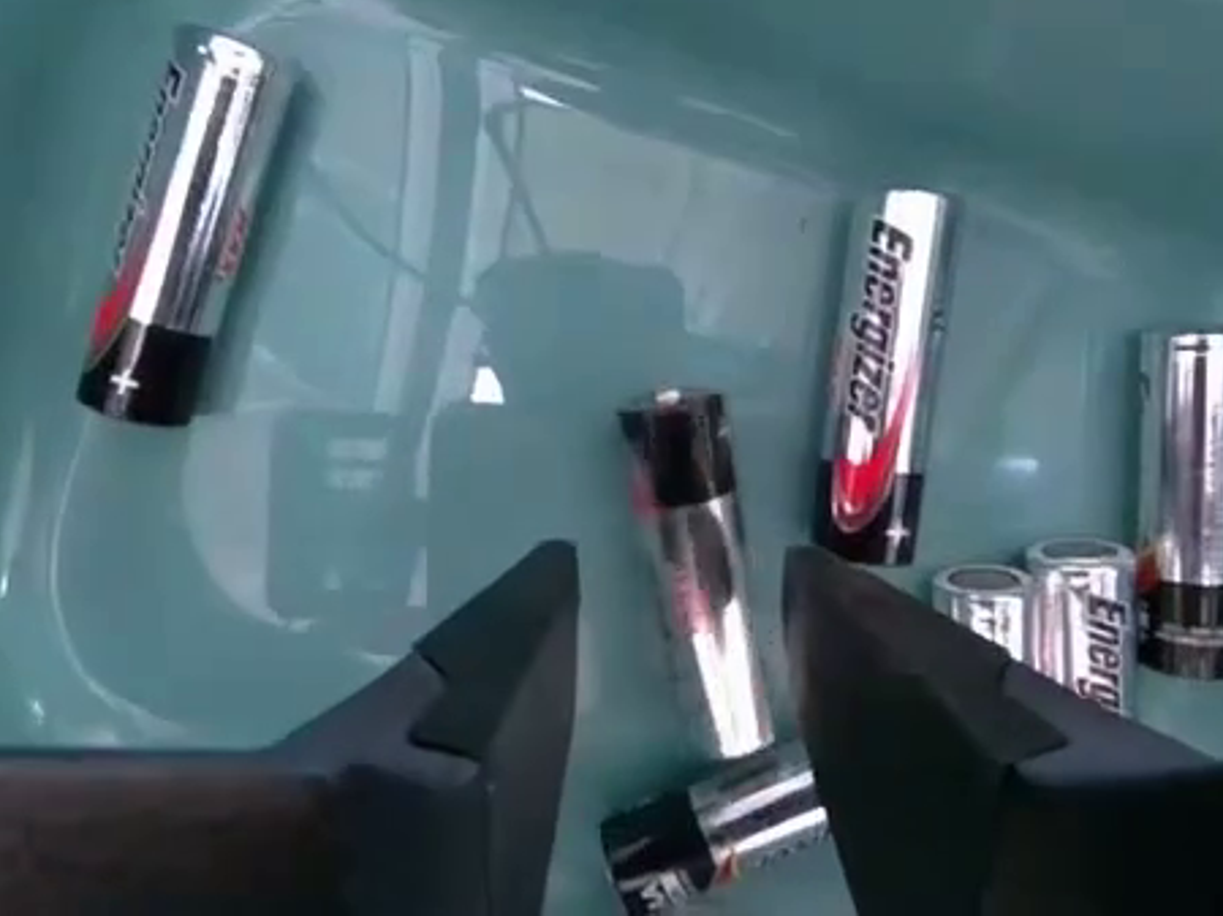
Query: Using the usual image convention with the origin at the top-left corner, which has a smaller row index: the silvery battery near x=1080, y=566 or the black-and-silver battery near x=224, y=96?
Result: The black-and-silver battery
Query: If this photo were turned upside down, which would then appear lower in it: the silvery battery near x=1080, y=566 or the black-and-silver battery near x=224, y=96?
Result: The black-and-silver battery
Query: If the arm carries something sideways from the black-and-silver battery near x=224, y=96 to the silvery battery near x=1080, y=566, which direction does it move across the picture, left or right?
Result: Right
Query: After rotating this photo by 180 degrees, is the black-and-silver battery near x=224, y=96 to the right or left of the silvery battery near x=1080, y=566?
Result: Right
